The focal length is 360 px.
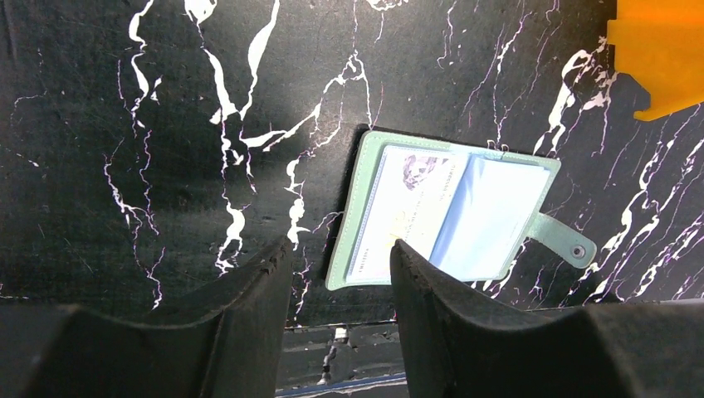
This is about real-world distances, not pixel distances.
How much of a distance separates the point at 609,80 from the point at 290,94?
0.216 m

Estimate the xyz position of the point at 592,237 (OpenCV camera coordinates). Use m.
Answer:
(0.221, 0.031, 0.319)

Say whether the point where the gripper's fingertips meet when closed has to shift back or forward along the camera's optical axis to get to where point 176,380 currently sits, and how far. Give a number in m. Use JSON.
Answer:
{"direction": "back", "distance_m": 0.094}

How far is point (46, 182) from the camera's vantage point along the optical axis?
6.07 inches

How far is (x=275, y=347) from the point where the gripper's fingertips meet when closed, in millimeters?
49

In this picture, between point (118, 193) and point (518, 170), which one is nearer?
point (118, 193)

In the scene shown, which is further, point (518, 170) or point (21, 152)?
point (518, 170)

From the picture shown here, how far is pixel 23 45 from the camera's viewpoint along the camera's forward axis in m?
0.131

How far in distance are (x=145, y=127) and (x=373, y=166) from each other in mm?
113

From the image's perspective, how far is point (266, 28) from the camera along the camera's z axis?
156 millimetres

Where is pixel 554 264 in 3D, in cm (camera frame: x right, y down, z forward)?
(18.6, 5.5, 31.7)

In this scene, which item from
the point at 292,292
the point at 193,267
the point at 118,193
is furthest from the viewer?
the point at 292,292

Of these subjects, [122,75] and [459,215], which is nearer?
[122,75]

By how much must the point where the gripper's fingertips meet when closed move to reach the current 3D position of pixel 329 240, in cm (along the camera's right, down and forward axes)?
(-0.8, 0.6, 7.1)

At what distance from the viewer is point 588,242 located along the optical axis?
0.814 ft

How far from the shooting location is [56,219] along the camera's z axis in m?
0.163

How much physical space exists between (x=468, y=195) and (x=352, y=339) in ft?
0.459

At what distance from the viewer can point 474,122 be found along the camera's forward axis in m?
0.216

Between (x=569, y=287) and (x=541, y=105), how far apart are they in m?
0.208

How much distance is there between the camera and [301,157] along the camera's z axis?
18.9 centimetres

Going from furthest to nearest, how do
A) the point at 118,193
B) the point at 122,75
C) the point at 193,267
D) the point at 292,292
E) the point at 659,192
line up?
the point at 659,192, the point at 292,292, the point at 193,267, the point at 118,193, the point at 122,75

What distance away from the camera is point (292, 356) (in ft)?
0.859

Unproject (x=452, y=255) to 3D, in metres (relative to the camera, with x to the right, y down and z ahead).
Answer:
(0.076, 0.038, 0.253)

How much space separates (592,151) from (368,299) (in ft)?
0.656

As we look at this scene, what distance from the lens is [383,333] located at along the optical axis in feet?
0.932

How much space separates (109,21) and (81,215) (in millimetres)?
87

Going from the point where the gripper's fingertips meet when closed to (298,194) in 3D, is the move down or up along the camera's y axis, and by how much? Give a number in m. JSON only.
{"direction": "up", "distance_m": 0.022}
